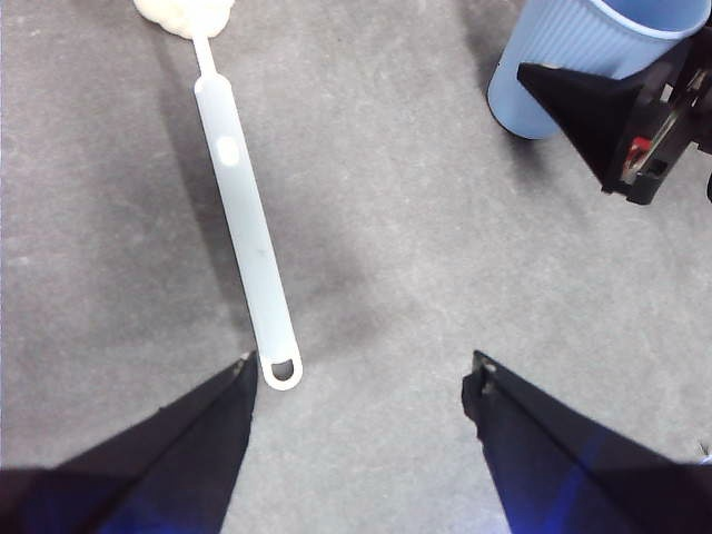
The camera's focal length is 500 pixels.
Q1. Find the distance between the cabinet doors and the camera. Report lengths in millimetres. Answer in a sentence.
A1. No cabinet doors in view, so I can't say.

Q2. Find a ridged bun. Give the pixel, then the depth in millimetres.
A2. I don't see a ridged bun.

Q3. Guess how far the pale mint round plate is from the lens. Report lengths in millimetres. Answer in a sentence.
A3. No pale mint round plate in view, so I can't say.

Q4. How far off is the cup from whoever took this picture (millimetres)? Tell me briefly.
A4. Roughly 267 mm.

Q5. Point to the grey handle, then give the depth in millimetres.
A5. 246,239, 252 mm

